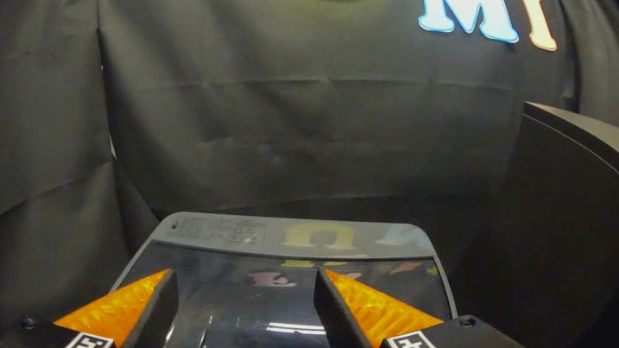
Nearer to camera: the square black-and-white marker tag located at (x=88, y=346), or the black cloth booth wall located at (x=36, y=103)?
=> square black-and-white marker tag
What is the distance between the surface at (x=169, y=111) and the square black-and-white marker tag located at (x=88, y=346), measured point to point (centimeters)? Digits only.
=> 70.8
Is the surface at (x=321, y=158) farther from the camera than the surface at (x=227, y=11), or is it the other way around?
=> surface at (x=321, y=158)
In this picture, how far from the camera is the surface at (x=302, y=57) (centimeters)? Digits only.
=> 68.6
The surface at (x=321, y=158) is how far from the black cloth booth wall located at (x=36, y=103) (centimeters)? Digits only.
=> 75.6
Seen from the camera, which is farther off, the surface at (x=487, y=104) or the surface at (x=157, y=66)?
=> surface at (x=487, y=104)
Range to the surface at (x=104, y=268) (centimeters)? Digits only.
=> 58.9
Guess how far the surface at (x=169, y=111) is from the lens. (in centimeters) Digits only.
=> 64.6
